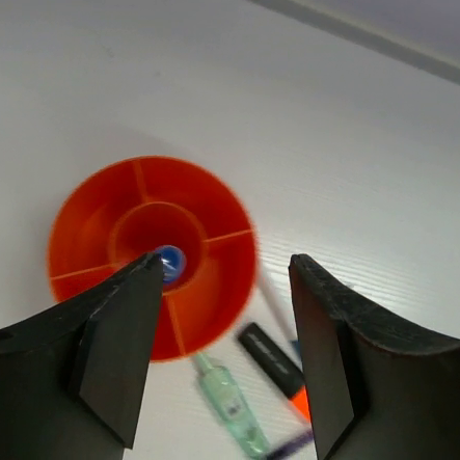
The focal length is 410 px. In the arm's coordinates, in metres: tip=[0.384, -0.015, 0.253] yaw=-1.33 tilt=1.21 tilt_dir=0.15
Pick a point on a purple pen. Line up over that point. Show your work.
Purple pen: at (294, 444)
Spot straight below the gripper: (177, 313)
Offset right in the picture ≈ 0.108 m
Offset up in the picture ≈ -0.114 m
Picture right, in the arm's axes = (cos(yaw), sin(yaw)) = (cos(-1.33), sin(-1.33)) = (0.238, -0.971)
Picture up, in the arm's axes = (-sin(yaw), cos(yaw)) = (0.971, 0.238)
Move = offset right * picture right + offset up * picture up = 0.108 * (0.238, -0.971) + (-0.114) * (0.971, 0.238) = (-0.085, -0.132) m
Target = tip + move = (0.384, -0.015) + (-0.085, -0.132) = (0.299, -0.147) m
Distance to move = sqrt((-0.085)^2 + (-0.132)^2) = 0.157 m
Already lined up (within 0.02 m)? 0.157 >= 0.02, so no
